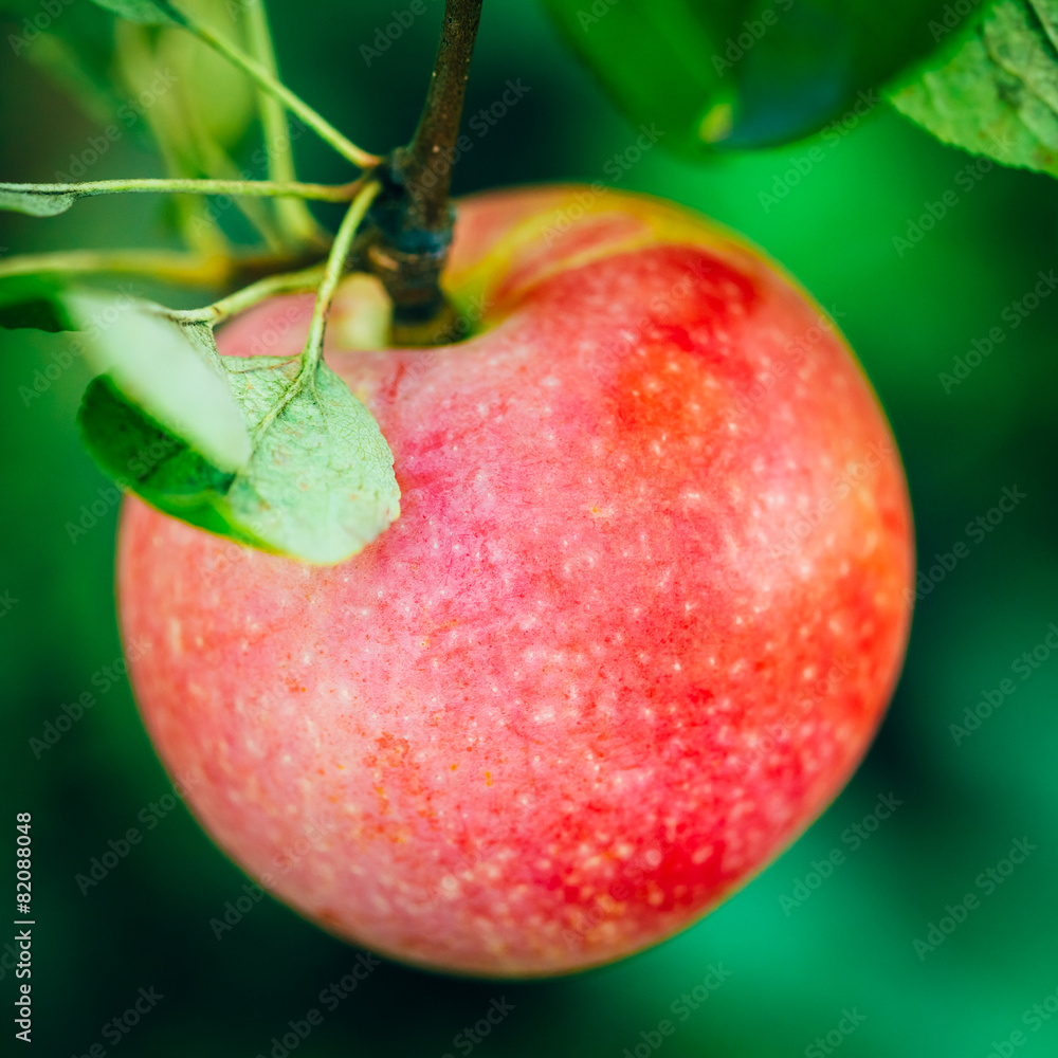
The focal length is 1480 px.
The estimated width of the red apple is 76 millimeters.
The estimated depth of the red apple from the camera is 140 millimeters.
